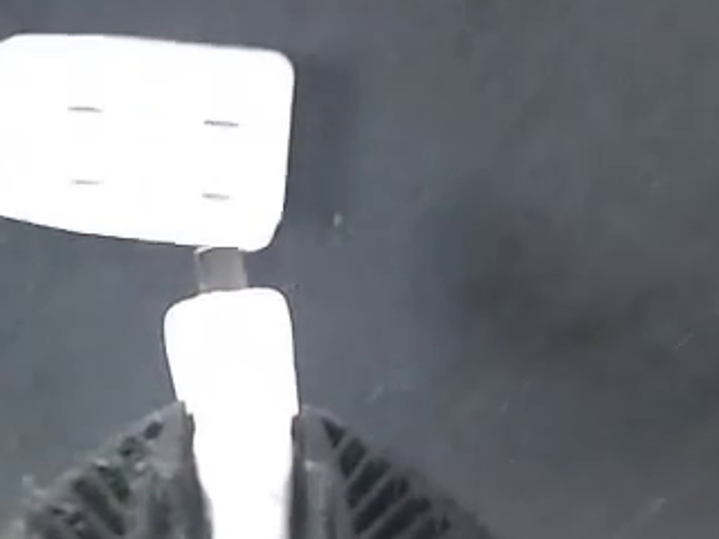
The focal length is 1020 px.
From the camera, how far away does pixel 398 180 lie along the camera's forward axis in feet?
0.596

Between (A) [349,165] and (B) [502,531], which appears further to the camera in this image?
(B) [502,531]

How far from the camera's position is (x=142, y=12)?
17.0 centimetres

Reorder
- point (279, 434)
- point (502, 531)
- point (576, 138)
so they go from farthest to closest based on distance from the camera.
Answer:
1. point (502, 531)
2. point (576, 138)
3. point (279, 434)

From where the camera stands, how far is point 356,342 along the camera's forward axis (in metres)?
0.192

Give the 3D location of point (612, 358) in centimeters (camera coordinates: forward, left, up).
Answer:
(19.4, -4.7, -1.7)

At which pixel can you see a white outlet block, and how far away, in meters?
(131, 138), 0.157 meters

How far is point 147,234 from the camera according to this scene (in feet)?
0.538

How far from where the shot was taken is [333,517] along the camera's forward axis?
4.33 inches

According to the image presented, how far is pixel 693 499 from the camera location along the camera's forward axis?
0.205 m

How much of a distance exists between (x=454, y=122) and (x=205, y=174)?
4.6 cm

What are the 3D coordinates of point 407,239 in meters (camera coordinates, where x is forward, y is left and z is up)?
(0.185, -0.009, 0.005)

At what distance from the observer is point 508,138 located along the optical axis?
7.08 inches

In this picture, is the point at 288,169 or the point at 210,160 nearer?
the point at 210,160

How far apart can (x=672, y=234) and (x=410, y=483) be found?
9.3cm

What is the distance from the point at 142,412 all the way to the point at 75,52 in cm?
7.1

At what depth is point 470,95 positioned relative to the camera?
177 mm

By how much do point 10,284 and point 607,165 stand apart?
0.110 metres
